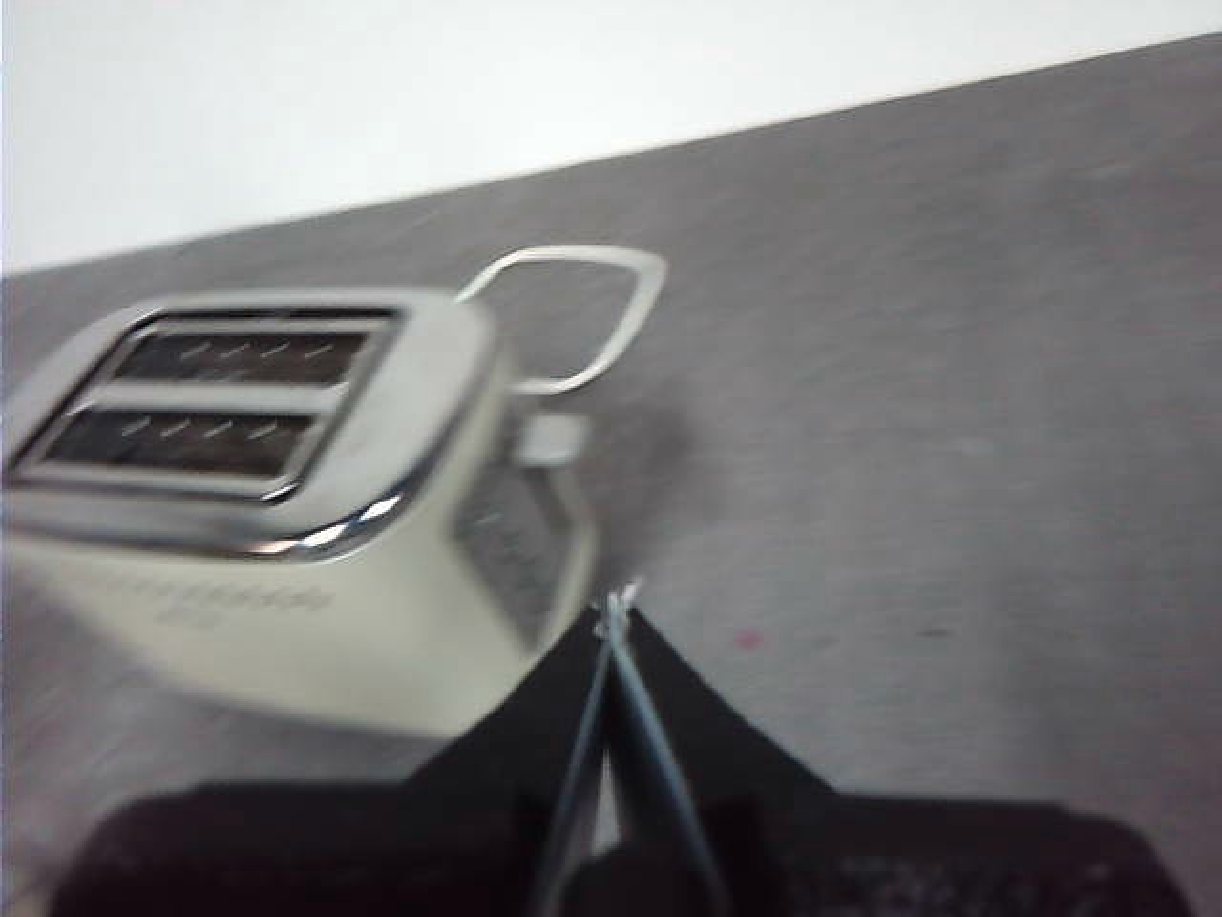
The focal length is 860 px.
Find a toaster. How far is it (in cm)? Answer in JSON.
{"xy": [298, 495], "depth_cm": 32.5}
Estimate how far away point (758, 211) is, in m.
0.696
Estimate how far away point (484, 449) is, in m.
0.362
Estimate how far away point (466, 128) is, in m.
0.808
